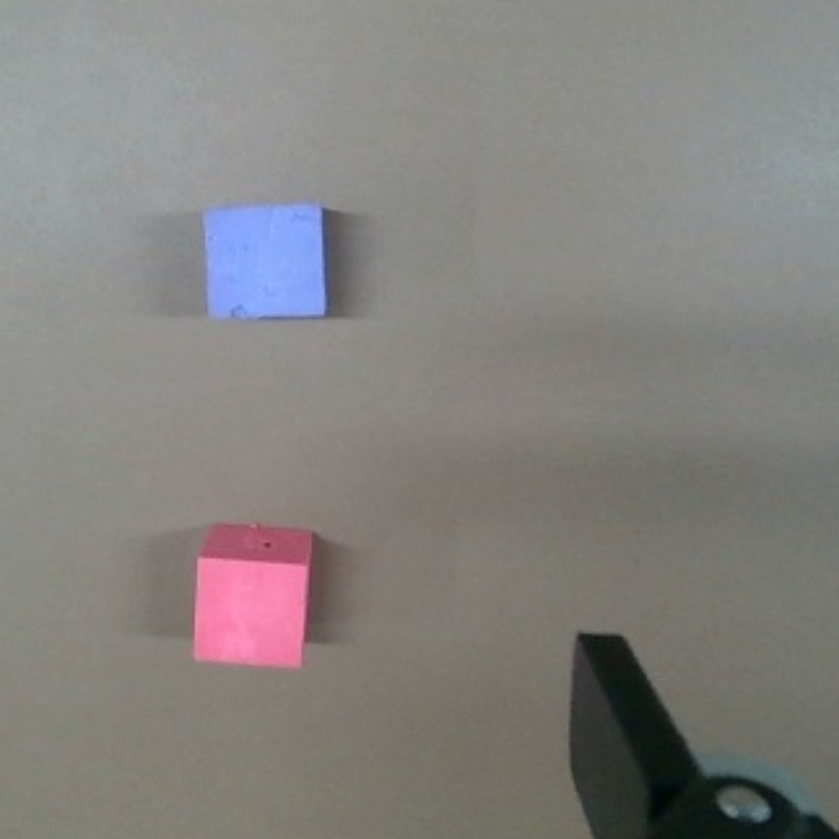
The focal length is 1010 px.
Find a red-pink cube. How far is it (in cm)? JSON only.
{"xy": [250, 598], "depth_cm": 55.0}
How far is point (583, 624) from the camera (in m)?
0.61
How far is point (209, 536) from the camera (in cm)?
58.0
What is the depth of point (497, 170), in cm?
58.6
